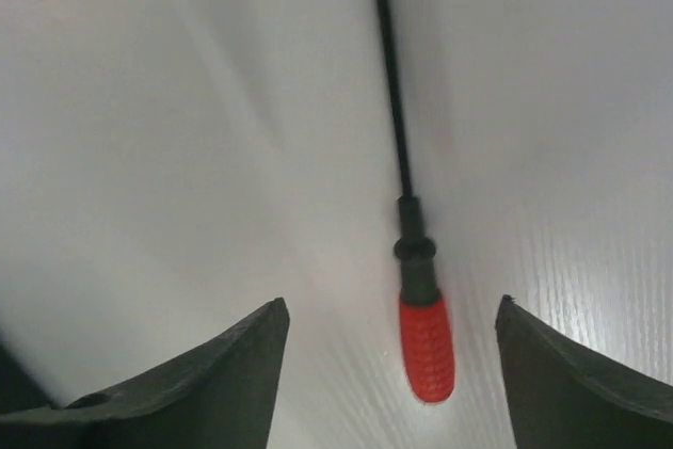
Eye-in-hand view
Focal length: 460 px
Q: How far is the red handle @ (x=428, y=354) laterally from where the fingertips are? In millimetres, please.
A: 15 to the right
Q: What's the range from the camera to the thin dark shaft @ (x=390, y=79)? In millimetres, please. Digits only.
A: 147
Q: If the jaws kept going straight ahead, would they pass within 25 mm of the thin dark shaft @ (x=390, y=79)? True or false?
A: false
